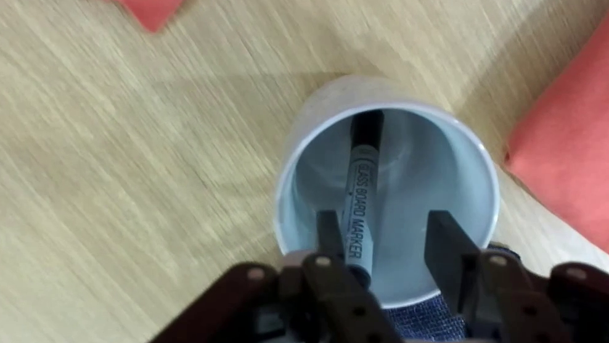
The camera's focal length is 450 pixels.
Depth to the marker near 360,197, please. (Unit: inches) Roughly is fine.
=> roughly 8 inches
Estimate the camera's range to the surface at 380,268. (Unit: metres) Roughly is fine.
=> roughly 0.21 metres
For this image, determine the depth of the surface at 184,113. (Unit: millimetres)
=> roughly 288 millimetres
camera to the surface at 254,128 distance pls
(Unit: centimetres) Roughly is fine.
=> roughly 29 centimetres
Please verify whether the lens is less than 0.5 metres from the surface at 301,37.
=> yes
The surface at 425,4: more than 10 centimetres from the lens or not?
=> yes
